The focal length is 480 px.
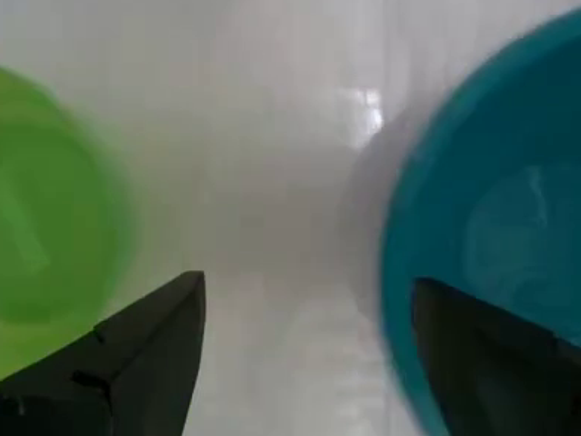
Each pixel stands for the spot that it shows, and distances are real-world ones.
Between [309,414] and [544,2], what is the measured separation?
0.209m

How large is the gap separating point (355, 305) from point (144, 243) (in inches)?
3.86

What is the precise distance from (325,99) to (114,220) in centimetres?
10.8

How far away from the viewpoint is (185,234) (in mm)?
212

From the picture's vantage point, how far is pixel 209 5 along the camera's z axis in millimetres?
211

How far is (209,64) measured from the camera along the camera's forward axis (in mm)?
211

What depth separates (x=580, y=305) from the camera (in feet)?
0.665

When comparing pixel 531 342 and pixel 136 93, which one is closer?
pixel 531 342

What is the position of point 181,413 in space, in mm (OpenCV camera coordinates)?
(-20, 36, 88)

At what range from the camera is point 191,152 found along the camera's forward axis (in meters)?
0.212

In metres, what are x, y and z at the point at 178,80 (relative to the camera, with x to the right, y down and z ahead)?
(-0.050, -0.062, 0.211)

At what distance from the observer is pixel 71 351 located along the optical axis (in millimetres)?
67

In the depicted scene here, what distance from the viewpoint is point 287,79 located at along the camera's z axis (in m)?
0.212

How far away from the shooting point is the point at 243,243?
0.213m

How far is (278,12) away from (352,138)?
0.065 meters

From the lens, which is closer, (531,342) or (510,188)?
(531,342)

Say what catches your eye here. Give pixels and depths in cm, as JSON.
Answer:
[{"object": "teal bowl", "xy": [559, 197], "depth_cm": 19.9}]

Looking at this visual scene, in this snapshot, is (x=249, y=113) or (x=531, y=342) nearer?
(x=531, y=342)
